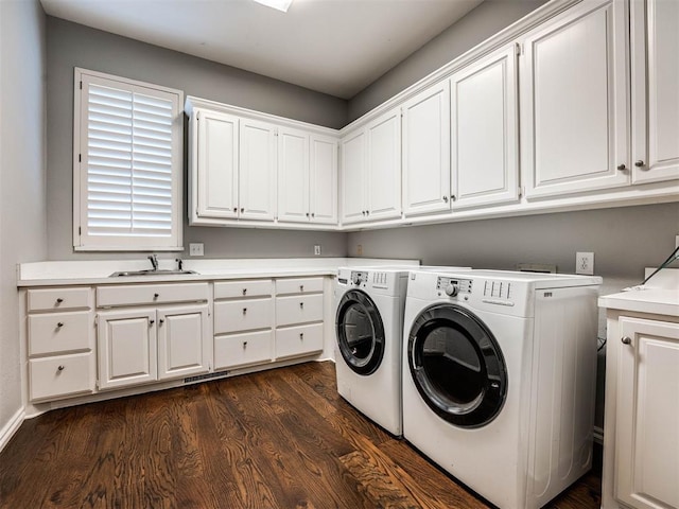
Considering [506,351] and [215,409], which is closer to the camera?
[506,351]

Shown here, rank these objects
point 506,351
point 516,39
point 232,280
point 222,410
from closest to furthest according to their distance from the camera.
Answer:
point 506,351
point 516,39
point 222,410
point 232,280

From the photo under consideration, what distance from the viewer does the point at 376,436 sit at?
1.83 metres

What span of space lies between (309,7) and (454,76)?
1175mm

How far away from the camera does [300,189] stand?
10.4 feet

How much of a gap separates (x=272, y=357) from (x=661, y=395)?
2.40 metres

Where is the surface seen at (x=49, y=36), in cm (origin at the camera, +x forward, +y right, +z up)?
(246, -217, 163)

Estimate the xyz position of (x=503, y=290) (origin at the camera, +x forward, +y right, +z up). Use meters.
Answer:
(1.29, 0.65, -0.14)

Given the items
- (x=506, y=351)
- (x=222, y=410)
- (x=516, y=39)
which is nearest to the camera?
(x=506, y=351)

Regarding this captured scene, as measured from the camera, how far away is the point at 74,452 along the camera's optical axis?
5.53 ft

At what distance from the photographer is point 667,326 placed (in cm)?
108

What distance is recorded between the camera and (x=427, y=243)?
2756 millimetres

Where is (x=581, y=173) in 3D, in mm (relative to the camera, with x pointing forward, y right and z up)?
(1516, 1118, 374)

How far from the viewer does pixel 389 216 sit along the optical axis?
2.71 m

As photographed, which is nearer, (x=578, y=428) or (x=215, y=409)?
(x=578, y=428)

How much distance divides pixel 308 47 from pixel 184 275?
2.17 meters

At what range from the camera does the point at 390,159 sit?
2680mm

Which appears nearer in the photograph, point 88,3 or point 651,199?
point 651,199

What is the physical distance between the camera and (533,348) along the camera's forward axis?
1235 millimetres

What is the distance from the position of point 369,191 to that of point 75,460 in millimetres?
2591

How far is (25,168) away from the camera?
2057 mm

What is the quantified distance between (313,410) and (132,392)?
52.3 inches

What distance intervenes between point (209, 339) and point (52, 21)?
8.75 ft
